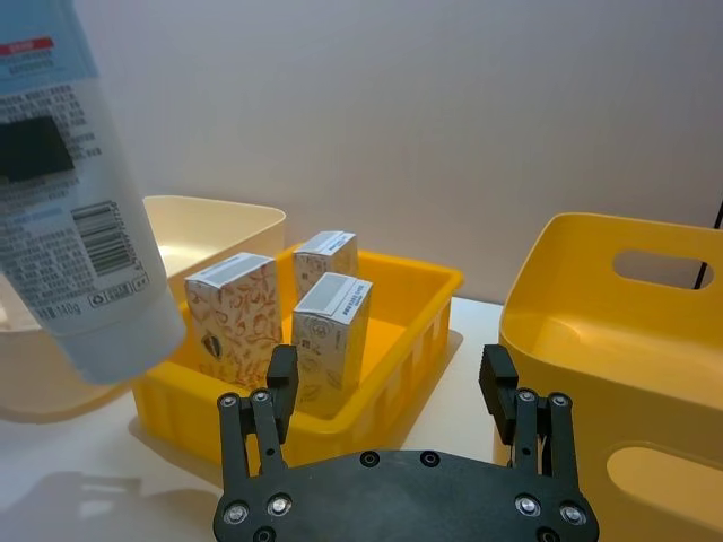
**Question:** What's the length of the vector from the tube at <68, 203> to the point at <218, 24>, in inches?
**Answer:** 18.1

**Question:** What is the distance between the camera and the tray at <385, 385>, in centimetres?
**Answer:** 26.7

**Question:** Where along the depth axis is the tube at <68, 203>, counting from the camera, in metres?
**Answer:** 0.157

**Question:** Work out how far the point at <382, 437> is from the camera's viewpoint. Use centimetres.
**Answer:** 30.6

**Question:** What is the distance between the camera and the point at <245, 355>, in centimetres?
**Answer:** 32.9

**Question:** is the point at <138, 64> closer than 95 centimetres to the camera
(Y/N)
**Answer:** Y

